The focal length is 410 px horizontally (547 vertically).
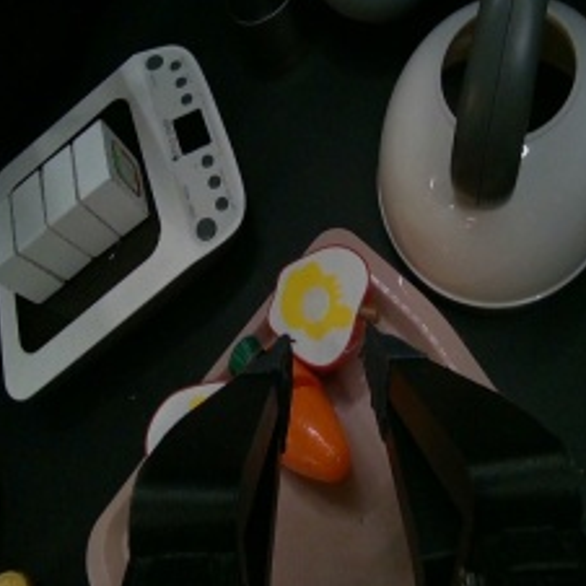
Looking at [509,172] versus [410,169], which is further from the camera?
[410,169]

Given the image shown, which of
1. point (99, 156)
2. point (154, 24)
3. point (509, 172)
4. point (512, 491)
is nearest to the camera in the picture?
point (512, 491)

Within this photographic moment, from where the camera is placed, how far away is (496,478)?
69mm

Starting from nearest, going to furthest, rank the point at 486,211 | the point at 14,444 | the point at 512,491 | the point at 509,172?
the point at 512,491
the point at 509,172
the point at 486,211
the point at 14,444

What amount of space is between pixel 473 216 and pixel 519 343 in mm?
62

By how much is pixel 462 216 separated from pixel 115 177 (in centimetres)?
18.8

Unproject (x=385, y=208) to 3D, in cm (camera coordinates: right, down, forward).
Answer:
(5.1, -3.5, 22.2)

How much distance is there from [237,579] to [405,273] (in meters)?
0.181

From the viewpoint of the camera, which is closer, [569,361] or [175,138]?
[569,361]

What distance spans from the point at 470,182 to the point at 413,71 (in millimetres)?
67

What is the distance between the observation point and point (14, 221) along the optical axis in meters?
0.247

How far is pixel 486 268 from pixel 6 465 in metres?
0.319

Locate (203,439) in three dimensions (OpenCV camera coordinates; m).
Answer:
(-0.018, 0.022, 0.083)

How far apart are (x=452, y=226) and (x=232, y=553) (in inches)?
5.95

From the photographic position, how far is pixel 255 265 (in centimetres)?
26.6

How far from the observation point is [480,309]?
20.4 cm

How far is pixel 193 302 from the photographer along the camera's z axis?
0.898ft

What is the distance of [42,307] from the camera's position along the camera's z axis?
10.56 inches

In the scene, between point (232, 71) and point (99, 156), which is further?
point (232, 71)

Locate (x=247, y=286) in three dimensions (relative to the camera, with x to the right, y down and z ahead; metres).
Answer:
(-0.029, -0.003, 0.263)

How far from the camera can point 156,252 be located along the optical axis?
24.9cm

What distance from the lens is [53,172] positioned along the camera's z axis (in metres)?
0.247

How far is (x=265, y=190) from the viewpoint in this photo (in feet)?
0.922
